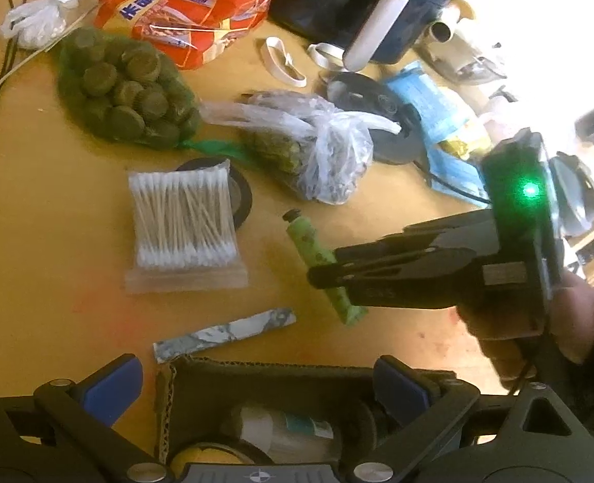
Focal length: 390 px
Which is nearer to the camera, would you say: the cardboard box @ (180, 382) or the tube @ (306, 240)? The cardboard box.
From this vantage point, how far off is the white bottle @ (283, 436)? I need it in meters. 0.229m.
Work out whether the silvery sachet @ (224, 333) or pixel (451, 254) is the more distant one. The silvery sachet @ (224, 333).
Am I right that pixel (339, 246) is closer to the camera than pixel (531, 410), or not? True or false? False.
